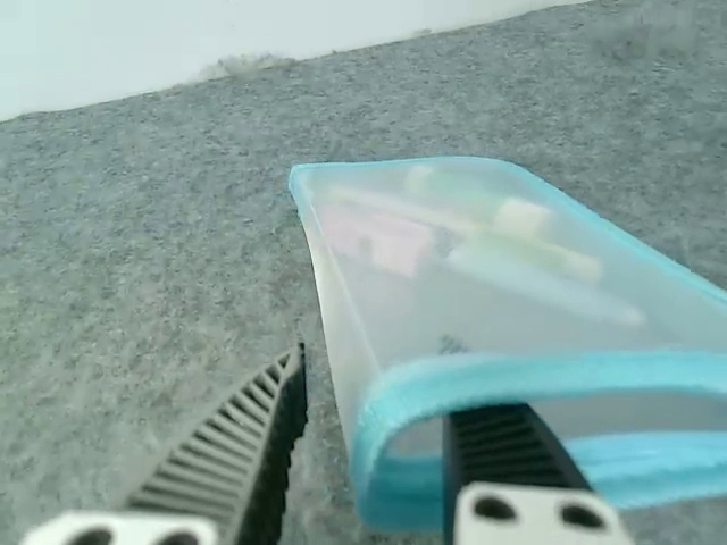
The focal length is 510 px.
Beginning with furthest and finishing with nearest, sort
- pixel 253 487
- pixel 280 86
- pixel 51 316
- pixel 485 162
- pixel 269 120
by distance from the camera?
pixel 280 86, pixel 269 120, pixel 485 162, pixel 51 316, pixel 253 487

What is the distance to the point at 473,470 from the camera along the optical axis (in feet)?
0.29

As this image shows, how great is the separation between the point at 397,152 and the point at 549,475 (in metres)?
0.24

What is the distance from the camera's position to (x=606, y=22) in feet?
1.25

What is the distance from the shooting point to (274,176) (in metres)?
0.30

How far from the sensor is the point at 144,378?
215 mm

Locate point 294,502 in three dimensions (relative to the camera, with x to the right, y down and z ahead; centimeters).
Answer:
(-2.4, 8.0, 17.9)

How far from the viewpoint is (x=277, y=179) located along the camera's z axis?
29.6 cm

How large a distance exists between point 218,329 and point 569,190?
0.625 feet

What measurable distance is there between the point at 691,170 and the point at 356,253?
190 mm

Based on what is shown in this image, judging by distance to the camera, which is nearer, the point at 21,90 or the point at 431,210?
the point at 431,210

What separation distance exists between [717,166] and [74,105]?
0.41m

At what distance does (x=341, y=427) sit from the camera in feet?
0.64

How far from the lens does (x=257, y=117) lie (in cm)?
34.0

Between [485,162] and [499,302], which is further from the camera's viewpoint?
[485,162]

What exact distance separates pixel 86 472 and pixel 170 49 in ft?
0.94

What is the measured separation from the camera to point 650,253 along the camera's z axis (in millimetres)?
231

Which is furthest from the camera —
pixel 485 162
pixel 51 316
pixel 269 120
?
pixel 269 120

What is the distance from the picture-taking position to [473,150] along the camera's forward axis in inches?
11.86

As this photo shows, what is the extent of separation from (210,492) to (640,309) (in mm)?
187

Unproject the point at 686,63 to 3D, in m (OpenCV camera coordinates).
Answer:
(0.214, -0.139, 0.339)

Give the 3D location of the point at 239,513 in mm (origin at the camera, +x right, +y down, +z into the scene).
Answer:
(-18, 36, 76)

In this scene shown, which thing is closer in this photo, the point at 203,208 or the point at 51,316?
the point at 51,316
